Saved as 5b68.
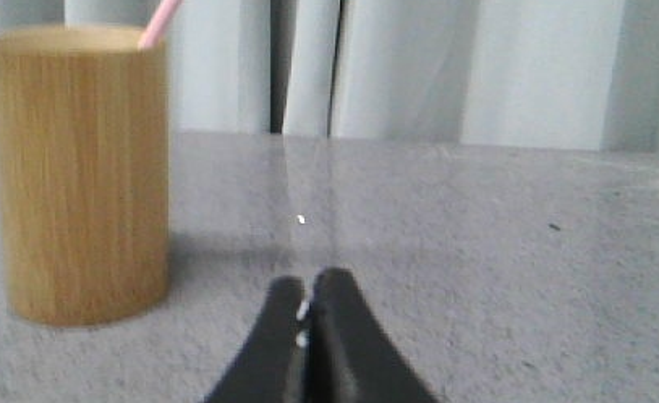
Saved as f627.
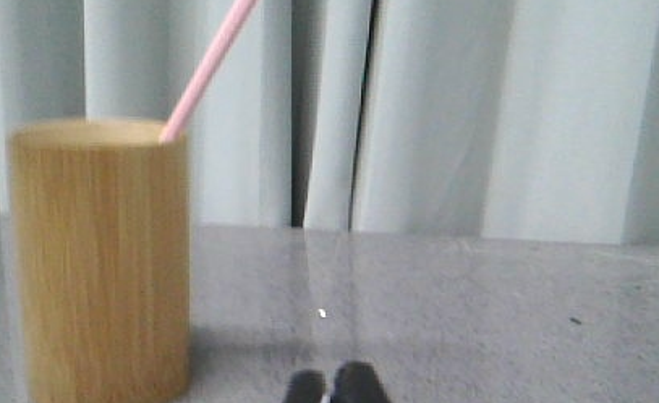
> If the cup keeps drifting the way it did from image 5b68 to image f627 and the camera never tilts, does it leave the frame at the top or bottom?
Bottom
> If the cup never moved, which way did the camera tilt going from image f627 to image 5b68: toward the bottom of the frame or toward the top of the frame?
Toward the bottom of the frame
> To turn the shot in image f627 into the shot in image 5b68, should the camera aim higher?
No
